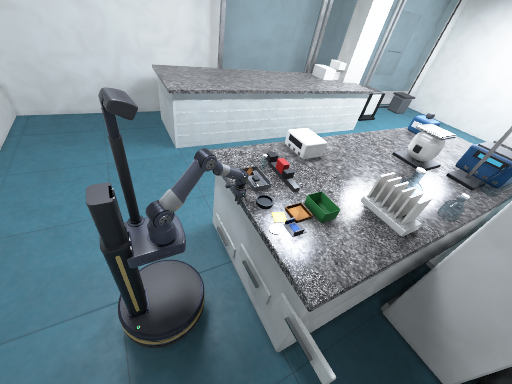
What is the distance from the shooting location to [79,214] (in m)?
2.388

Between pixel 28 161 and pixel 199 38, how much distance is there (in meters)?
3.264

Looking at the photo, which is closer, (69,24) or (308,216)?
(308,216)

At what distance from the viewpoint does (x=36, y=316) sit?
165.4cm

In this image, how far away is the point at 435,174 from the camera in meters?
2.352

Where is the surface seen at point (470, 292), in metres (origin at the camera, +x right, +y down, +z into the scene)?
(1.364, 0.639, 1.461)

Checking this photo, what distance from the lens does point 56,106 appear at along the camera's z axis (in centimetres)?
379.9

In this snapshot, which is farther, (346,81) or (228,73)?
(346,81)

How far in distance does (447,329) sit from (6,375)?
288.6 cm

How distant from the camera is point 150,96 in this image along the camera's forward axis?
436.1 cm

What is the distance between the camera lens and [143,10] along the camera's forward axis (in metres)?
3.565

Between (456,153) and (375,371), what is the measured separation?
271.5 cm

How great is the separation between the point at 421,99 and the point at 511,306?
27.672ft

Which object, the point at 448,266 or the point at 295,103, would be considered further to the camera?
the point at 295,103

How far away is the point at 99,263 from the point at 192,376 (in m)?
1.231

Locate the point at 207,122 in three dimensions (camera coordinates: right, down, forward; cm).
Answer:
(-76.6, -109.8, 363.0)

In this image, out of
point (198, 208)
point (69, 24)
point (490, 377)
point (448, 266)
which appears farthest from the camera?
point (69, 24)

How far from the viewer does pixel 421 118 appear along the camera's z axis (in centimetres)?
308.8

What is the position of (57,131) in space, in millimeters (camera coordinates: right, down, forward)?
(-3007, -917, 3481)

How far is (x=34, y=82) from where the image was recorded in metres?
3.497

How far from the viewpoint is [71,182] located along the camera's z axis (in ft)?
8.918

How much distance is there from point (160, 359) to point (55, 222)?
1.719 m

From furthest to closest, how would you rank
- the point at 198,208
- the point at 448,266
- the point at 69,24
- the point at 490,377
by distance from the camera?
the point at 69,24 → the point at 198,208 → the point at 490,377 → the point at 448,266
